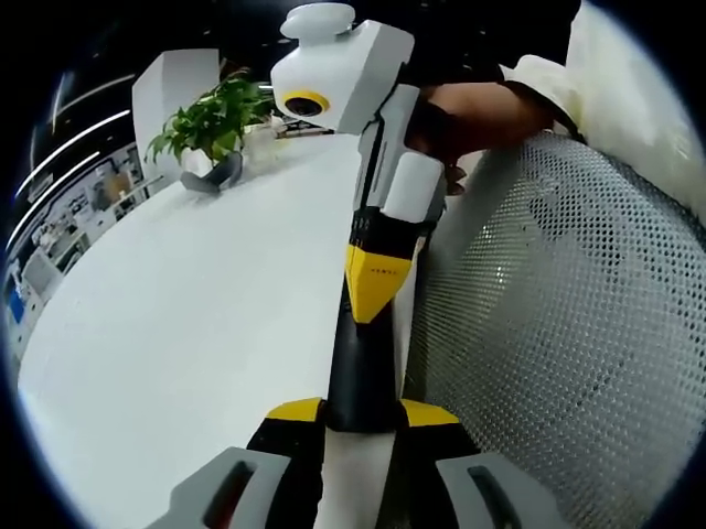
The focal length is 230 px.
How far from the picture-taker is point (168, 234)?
1.034ft

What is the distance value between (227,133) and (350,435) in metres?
0.646

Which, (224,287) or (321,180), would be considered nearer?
(224,287)

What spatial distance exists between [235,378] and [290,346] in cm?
4.7

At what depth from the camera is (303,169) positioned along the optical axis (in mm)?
530

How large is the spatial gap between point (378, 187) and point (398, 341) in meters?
0.101

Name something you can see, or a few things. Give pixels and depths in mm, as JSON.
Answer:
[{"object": "potted plant", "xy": [209, 127], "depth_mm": 386}, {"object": "black remote", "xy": [359, 369], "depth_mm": 119}, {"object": "white table", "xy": [188, 331], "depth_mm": 161}]

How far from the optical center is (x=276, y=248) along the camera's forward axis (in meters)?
0.250

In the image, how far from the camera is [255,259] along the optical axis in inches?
9.29

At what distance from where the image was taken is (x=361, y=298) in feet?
0.410

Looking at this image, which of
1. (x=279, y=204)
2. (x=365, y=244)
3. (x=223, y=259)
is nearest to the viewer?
(x=365, y=244)

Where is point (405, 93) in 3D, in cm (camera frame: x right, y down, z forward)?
(1.9, -8.7, 7.9)

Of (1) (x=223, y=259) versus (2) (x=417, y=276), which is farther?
(1) (x=223, y=259)

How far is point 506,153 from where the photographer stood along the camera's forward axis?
128 mm

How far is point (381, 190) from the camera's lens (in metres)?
0.096

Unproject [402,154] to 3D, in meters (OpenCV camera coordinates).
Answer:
(0.016, -0.054, 0.086)

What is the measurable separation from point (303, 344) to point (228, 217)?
0.971 ft

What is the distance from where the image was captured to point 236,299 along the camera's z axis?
191 millimetres
